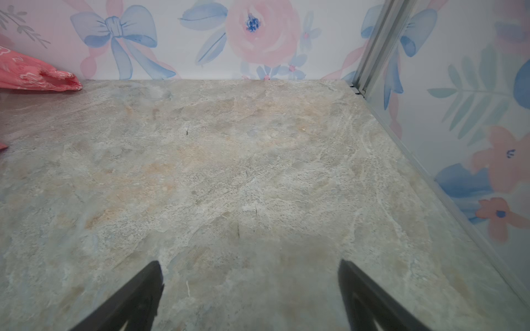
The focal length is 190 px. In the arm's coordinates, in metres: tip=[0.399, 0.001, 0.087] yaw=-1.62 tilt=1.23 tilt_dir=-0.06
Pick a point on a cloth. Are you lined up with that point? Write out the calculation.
Cloth: at (36, 77)
Spot straight below the gripper: (245, 301)
Offset right in the picture ≈ -0.312 m
Offset up in the picture ≈ 0.254 m
Picture right, in the arm's axes = (cos(yaw), sin(yaw)) = (cos(-1.62), sin(-1.62)) = (-0.049, -0.999)
Picture up, in the arm's axes = (-sin(yaw), cos(yaw)) = (0.999, -0.049)
Move = offset right × picture right + offset up × picture up = -0.312 × (-0.049, -0.999) + 0.254 × (0.999, -0.049) = (0.269, 0.299) m
Goal = tip + move = (0.399, 0.001) + (0.269, 0.299) = (0.668, 0.300) m
Distance to move = √(0.269² + 0.299²) = 0.402 m
Lined up (within 0.02 m)? 0.402 ≥ 0.02, so no
